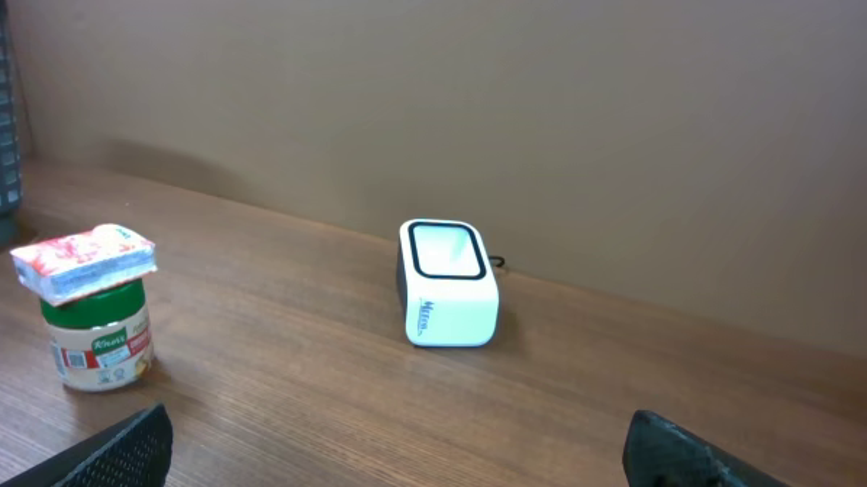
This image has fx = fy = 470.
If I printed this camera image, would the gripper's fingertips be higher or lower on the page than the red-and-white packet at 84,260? lower
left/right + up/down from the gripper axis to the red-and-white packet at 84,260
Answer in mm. left by 210; down by 58
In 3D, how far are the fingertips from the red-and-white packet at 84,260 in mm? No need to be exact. 301
